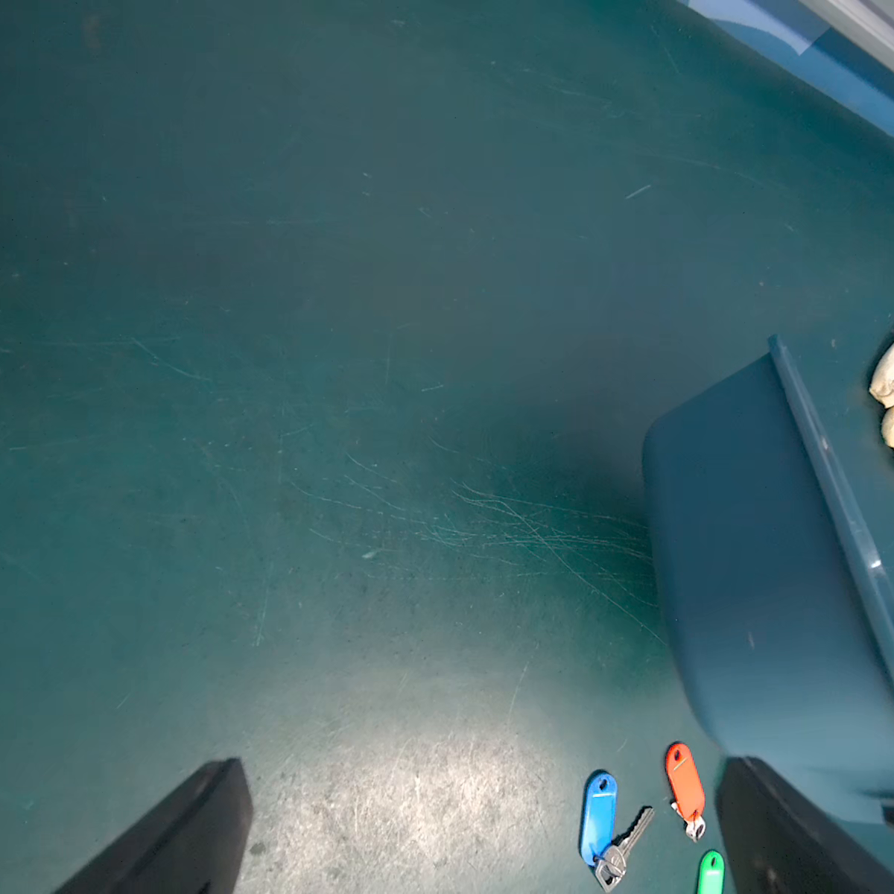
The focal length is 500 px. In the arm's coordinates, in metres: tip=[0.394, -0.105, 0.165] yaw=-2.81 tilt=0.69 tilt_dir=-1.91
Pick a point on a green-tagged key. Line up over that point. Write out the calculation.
Green-tagged key: pixel (713, 867)
Going straight down, the gripper lands at: (336, 604)
Offset right in the image ≈ 0.249 m
Offset up in the image ≈ -0.186 m
Image right, in the arm's axes = (cos(yaw), sin(yaw)) = (cos(-2.81), sin(-2.81)) = (-0.946, -0.326)
Image up, in the arm's axes = (-sin(yaw), cos(yaw)) = (0.326, -0.946)
Move = offset right × image right + offset up × image up = 0.249 × (-0.946, -0.326) + (-0.186) × (0.326, -0.946) = (-0.296, 0.095) m
Goal = tip + move = (0.394, -0.105) + (-0.296, 0.095) = (0.098, -0.010) m
Length of the move = √((-0.296)² + 0.095²) = 0.311 m
Lined up to begin with (within 0.02 m)? 0.311 ≥ 0.02, so no
